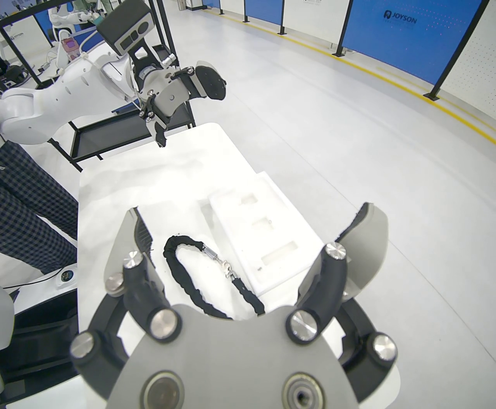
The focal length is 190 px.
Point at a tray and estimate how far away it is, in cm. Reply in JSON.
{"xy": [294, 228], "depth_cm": 48.8}
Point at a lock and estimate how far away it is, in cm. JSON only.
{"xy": [173, 251], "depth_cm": 49.1}
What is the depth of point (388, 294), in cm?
92.2
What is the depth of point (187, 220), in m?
0.556
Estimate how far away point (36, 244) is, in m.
0.659
